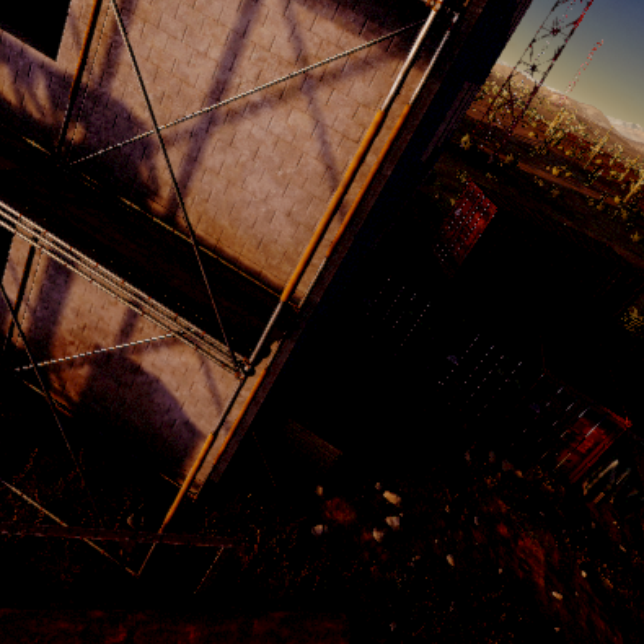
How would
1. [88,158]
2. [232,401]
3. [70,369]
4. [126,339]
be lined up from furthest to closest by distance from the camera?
[70,369], [126,339], [88,158], [232,401]

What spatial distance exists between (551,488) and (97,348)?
455 inches

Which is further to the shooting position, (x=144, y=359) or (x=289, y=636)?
(x=144, y=359)

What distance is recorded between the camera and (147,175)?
23.1ft

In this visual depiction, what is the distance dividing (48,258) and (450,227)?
39.9 ft

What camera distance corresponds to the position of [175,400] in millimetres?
8543

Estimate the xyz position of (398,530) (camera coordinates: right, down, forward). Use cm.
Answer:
(150, 400, 1079)

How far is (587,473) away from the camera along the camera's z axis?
14.7 m

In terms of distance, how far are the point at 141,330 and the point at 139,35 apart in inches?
166

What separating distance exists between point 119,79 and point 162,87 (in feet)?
2.10

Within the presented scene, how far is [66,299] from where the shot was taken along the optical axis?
8.39 m

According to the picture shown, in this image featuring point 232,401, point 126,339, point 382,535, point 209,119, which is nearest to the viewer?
point 232,401

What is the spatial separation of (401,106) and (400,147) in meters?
0.50

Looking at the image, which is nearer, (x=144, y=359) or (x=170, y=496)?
(x=144, y=359)

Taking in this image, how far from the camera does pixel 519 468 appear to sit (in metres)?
14.1

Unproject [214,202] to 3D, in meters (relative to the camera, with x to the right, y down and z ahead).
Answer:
(-1.45, -1.63, 6.90)

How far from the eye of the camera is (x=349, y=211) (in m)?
6.12

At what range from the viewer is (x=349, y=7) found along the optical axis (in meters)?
5.40

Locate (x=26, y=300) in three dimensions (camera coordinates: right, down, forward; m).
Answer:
(-4.84, -0.40, 8.67)

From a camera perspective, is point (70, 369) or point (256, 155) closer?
point (256, 155)

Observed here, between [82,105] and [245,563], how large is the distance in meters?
7.28

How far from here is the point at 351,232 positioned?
262 inches

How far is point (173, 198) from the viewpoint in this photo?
7.06m
